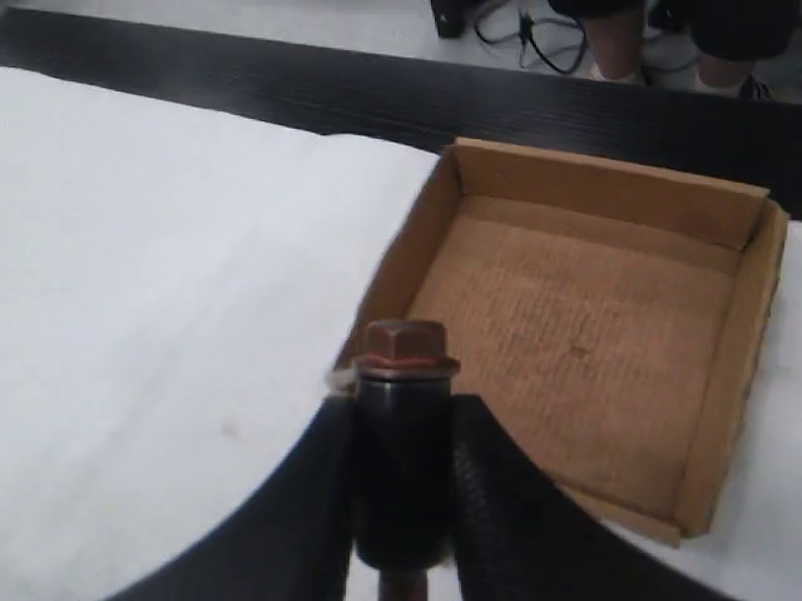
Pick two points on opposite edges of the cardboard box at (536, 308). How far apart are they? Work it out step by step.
Real size ≈ 16.3 cm
Edges: (384, 260), (750, 377)
Apparent size = √((750 - 384)² + (377 - 260)²) = 384 px
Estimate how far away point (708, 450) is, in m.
0.225
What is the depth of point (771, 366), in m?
0.258
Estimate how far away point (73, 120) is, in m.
0.456
